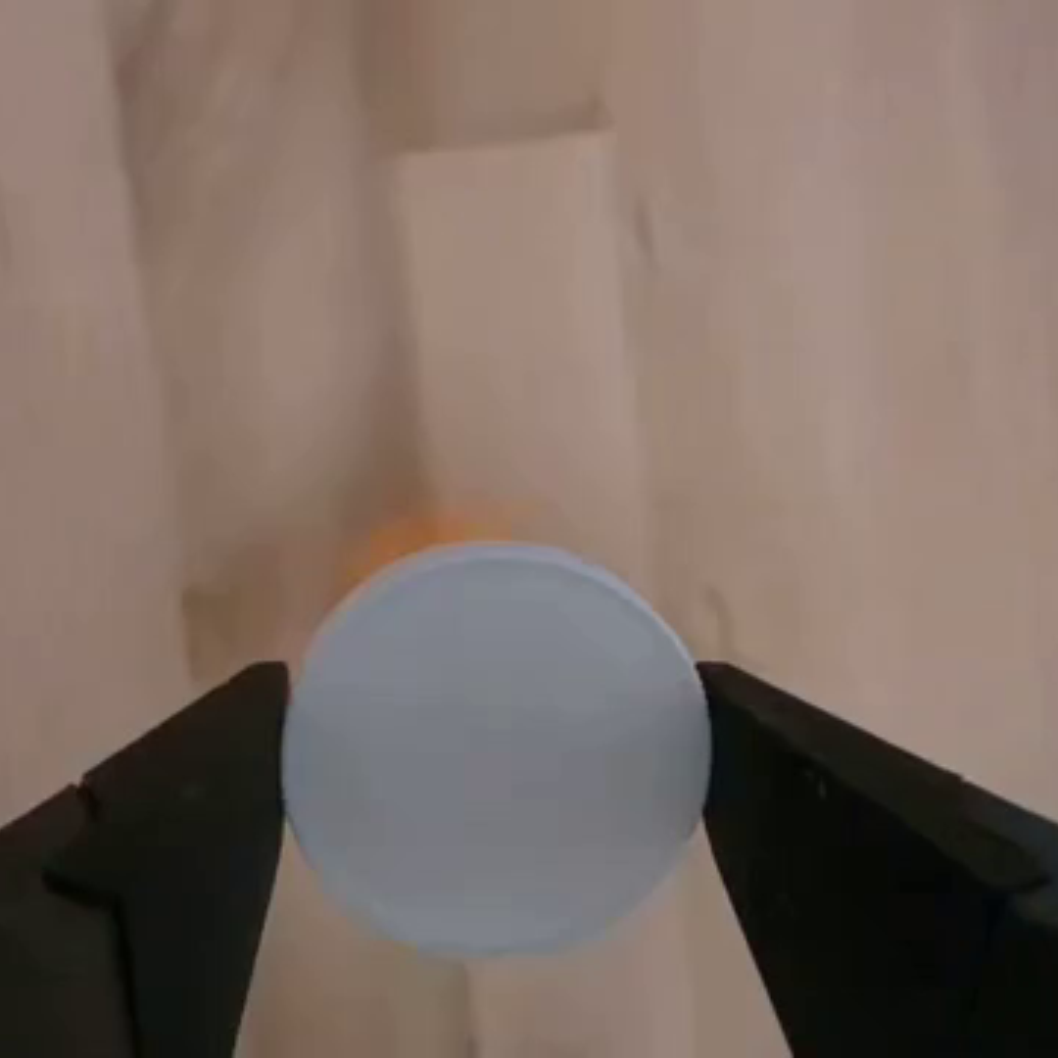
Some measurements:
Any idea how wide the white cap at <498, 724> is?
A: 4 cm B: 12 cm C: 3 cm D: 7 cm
A
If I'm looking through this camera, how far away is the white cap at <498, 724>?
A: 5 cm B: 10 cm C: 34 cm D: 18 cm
B
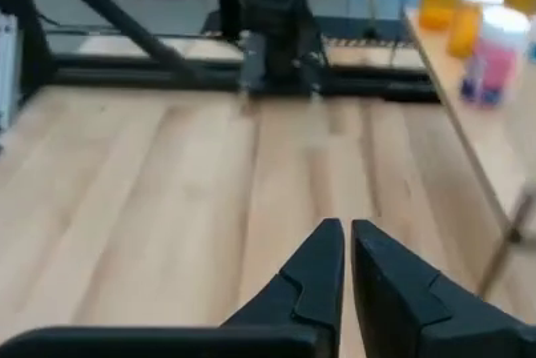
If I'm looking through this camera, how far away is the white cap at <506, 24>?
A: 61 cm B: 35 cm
B
